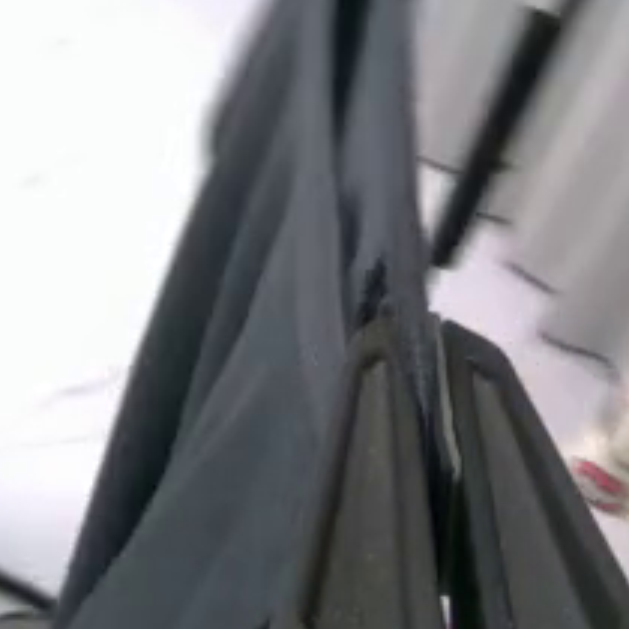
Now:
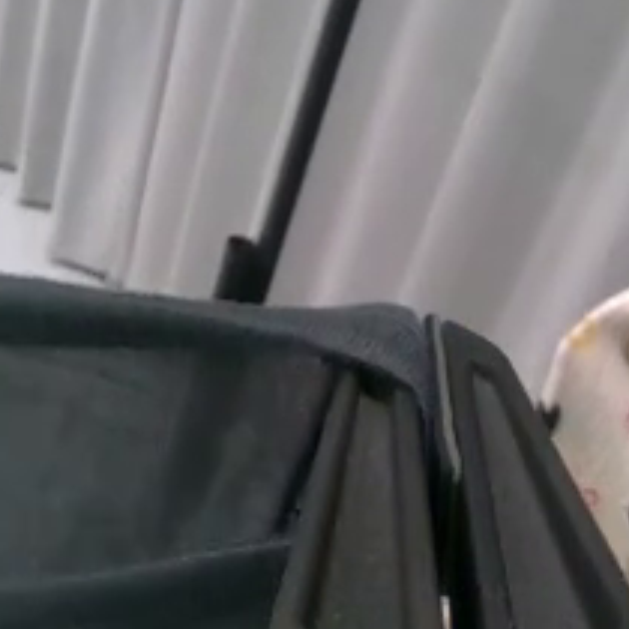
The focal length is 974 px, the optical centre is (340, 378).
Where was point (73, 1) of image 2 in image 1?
out of view
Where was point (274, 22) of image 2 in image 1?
out of view
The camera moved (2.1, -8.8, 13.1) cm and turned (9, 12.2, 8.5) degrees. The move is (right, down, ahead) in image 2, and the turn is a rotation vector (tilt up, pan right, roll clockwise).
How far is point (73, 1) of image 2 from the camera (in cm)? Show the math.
Match in image 1: out of view, so can't triangulate
Depth ≈ 211.4 cm
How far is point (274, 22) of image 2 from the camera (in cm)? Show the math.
Match in image 1: out of view, so can't triangulate
Depth ≈ 159.4 cm
